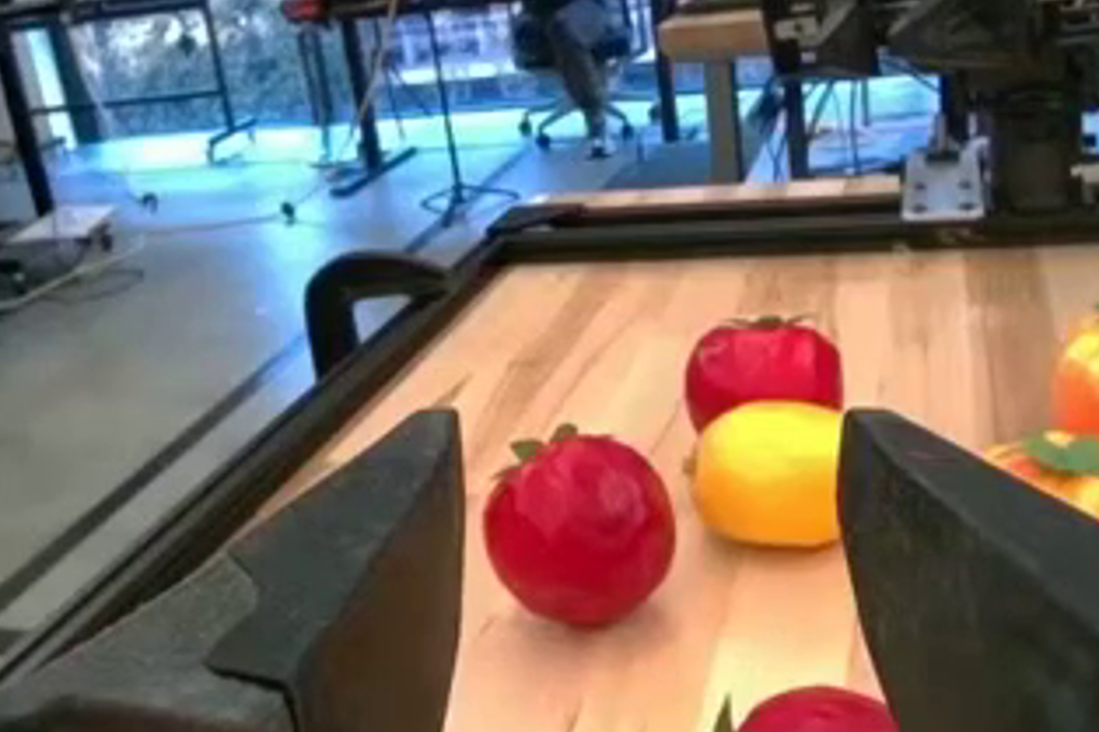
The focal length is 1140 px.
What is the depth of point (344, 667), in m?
0.067
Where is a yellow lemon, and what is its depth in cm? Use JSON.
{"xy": [764, 467], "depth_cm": 42.5}
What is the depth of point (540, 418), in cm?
58.5
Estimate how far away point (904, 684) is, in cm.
9.1
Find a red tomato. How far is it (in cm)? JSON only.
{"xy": [764, 358], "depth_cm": 49.7}
